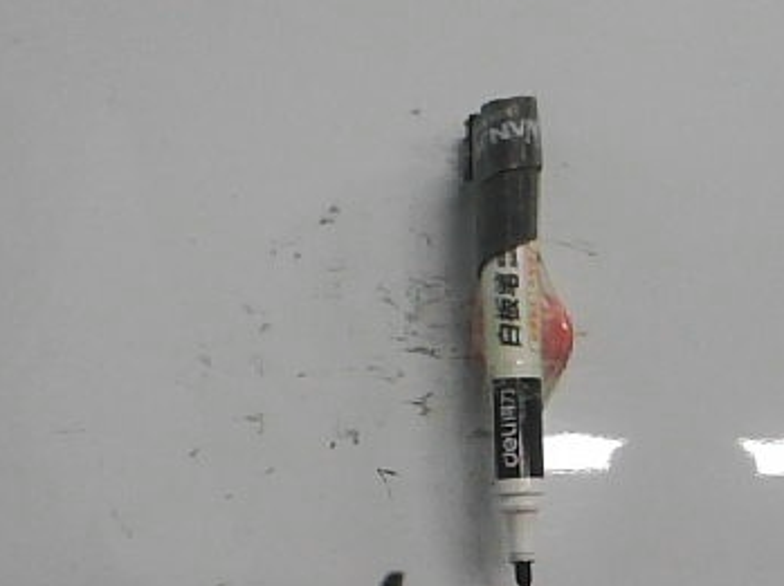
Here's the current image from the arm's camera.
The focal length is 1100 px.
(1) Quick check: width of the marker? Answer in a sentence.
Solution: It's about 0.6 inches across.
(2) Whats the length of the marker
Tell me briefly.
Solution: Roughly 5.3 inches.
